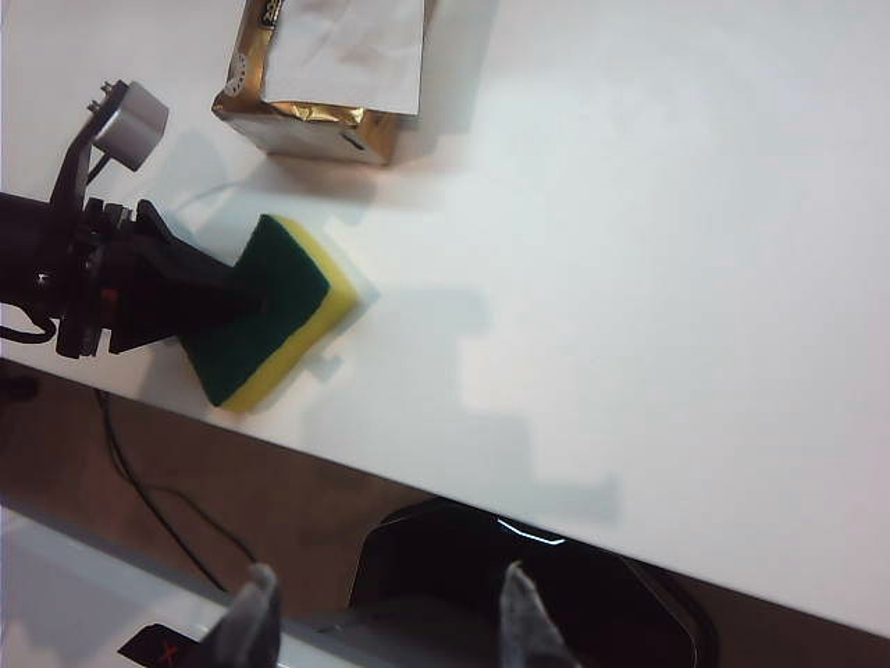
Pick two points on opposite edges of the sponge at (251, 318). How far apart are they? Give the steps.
Physical size ≈ 10.8 cm
Edge pixels: (197, 374), (323, 247)
Apparent size = √((323 - 197)² + (374 - 247)²) = 179 px
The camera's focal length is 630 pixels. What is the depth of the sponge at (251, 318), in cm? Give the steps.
Distance = focal length × physical size / apparent size = 630 × 10.8 / 179 = 38.0 cm
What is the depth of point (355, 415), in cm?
36.3
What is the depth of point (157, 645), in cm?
39.2
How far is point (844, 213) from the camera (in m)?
0.281
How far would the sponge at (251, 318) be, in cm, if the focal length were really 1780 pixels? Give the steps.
Distance = focal length × physical size / apparent size = 1780 × 10.8 / 179 = 107.4 cm
